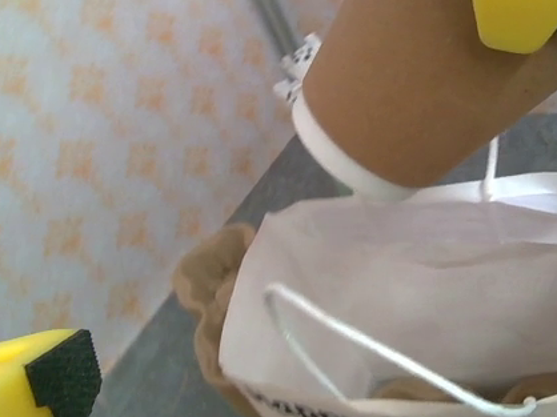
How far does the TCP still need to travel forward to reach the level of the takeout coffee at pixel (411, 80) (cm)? 8.5
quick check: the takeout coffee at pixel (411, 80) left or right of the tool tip right
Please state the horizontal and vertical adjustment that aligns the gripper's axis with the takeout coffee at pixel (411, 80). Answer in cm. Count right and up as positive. [1.8, 2.5]
